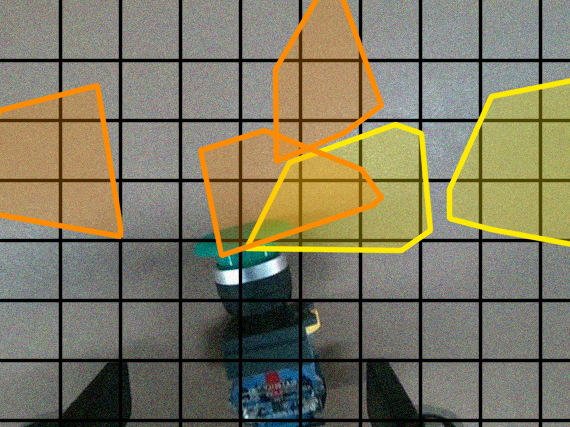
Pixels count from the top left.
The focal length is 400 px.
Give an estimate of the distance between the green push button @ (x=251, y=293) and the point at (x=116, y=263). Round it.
7 centimeters.
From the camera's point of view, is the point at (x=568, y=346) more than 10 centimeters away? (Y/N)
Y.
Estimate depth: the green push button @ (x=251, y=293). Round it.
14 centimeters.
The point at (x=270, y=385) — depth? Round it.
14 centimeters.
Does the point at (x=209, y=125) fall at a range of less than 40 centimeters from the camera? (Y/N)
Y.
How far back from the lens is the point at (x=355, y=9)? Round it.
17 centimeters.
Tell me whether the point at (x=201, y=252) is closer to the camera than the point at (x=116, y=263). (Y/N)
Y.
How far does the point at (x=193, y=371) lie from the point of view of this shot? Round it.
18 centimeters.
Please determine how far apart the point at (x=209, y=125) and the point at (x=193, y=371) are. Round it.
11 centimeters.
